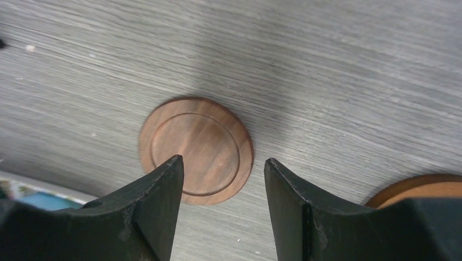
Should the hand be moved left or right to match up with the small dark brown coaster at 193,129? Left
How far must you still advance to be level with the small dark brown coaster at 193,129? 0.031 metres
